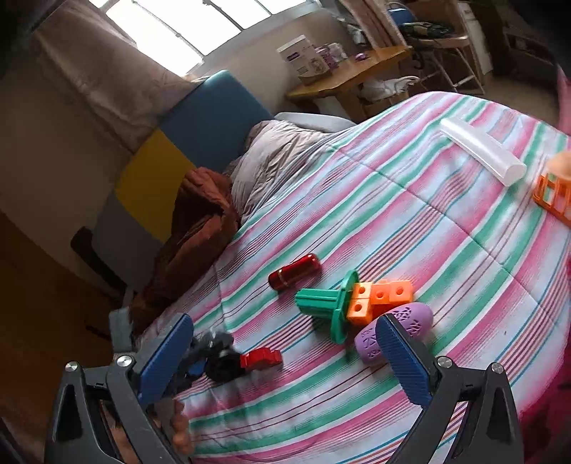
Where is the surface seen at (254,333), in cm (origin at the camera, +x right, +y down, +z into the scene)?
(-3.9, 11.3, 28.1)

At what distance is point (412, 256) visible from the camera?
206 mm

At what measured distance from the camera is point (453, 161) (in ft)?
0.719

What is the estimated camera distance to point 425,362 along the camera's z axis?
65 millimetres

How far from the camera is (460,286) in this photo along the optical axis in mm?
156

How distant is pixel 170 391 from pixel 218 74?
1050mm

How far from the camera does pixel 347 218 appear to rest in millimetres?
291

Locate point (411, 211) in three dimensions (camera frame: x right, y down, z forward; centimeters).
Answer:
(15.5, -4.6, 23.3)

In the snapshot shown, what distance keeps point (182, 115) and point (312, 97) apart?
534 millimetres

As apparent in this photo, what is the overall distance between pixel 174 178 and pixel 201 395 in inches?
32.24

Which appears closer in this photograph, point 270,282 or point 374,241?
point 374,241

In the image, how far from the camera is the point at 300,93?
0.800 meters

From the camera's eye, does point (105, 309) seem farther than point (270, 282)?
Yes

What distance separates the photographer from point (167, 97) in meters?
0.638

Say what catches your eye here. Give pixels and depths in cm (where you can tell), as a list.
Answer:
- small red block (261,359): 21.9 cm
- red metallic capsule (294,273): 27.5 cm
- clear tube (482,154)
- wooden side table (350,71): 62.4 cm
- orange basket (553,196)

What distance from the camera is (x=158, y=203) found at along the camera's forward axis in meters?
0.833

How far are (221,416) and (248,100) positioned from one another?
97.9 centimetres

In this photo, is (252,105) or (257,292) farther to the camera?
(252,105)
